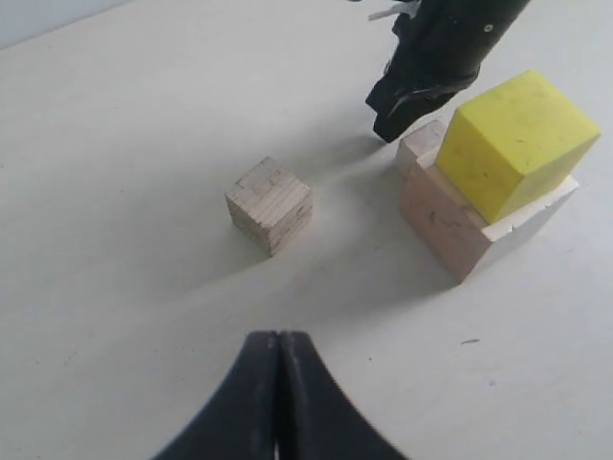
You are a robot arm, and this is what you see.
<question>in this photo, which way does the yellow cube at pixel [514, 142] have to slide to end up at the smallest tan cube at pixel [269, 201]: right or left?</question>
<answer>Left</answer>
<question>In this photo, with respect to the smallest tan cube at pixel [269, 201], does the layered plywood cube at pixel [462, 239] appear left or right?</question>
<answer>Right</answer>
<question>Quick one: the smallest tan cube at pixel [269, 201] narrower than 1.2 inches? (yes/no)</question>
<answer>No</answer>
